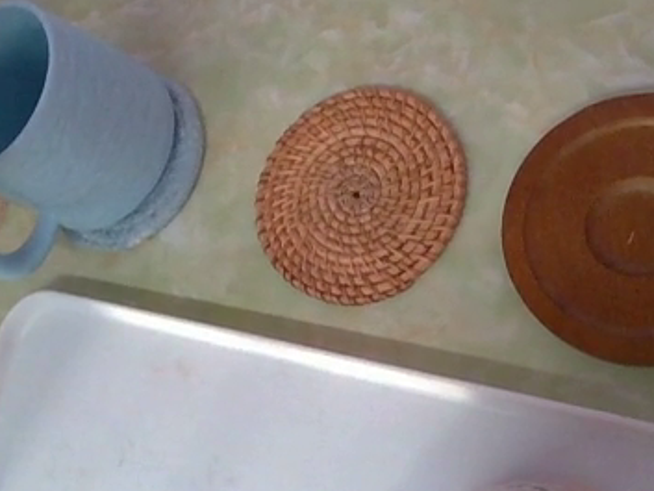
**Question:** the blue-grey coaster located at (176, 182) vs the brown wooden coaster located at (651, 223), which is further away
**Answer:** the blue-grey coaster

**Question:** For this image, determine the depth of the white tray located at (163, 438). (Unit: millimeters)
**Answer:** 363 millimeters

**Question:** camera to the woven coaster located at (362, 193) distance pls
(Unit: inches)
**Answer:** 13.5 inches

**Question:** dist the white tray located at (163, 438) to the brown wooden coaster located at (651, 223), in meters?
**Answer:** 0.249 meters

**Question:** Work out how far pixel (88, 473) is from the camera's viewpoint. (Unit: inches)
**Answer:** 14.9 inches

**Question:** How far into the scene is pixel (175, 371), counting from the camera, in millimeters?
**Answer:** 369 millimeters

